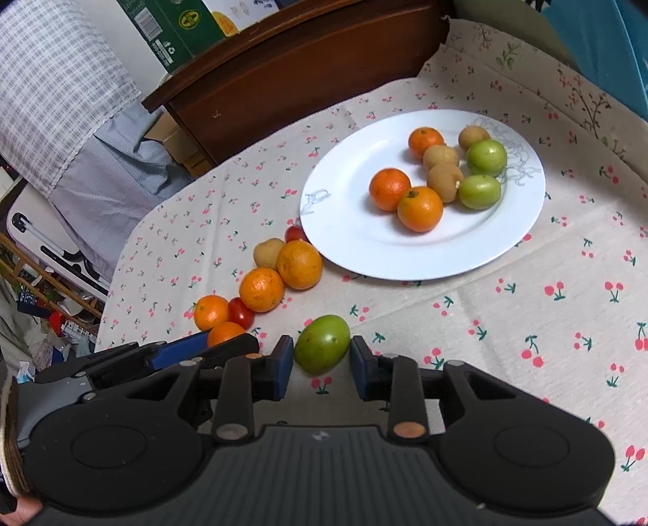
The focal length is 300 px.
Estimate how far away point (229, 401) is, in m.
0.069
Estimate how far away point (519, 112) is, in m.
0.214
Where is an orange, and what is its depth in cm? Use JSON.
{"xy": [421, 205], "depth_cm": 18.3}
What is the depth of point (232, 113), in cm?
40.9
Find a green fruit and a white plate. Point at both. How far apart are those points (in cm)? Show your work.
Green fruit: pixel (322, 344), depth ≈ 14.3 cm
White plate: pixel (365, 240), depth ≈ 21.3 cm
Offset across the image ≈ 6.5 cm
Depth offset = 21.3 - 14.3 = 7.0 cm
Distance = √(offset across the image² + depth offset²) = √(6.5² + 7.0²) = 9.6 cm
